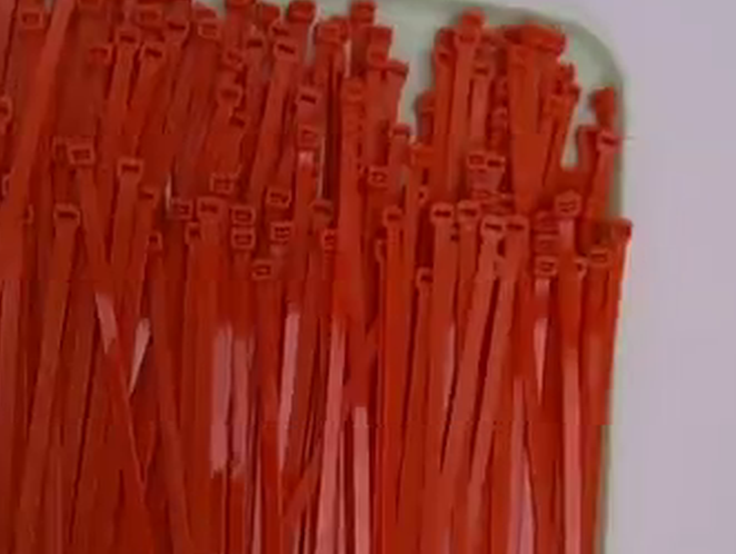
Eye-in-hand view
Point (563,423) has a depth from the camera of 33cm.
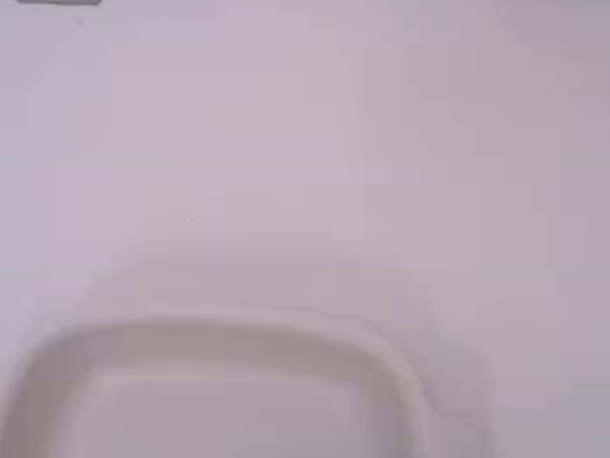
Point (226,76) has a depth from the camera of 44cm.
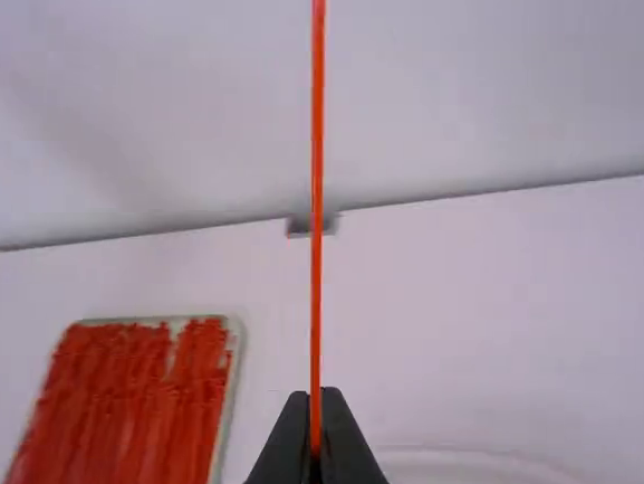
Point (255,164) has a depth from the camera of 49cm.
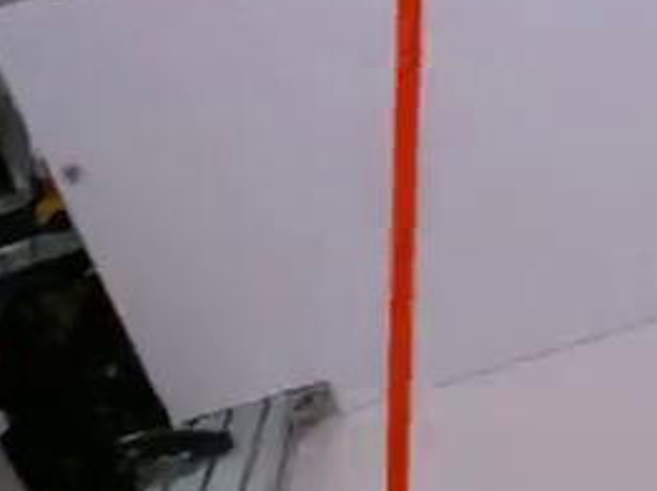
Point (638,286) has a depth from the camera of 86cm.
